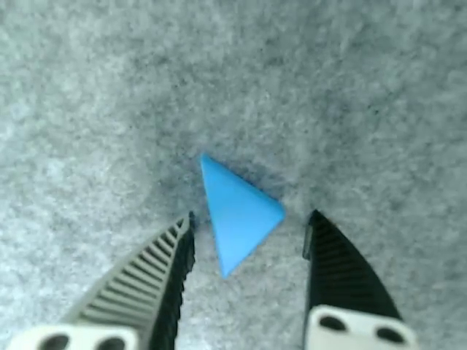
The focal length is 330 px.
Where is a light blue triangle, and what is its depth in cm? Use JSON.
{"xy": [240, 211], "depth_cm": 10.9}
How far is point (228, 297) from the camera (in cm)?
13.4
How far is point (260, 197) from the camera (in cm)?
10.9
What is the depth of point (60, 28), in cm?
9.1
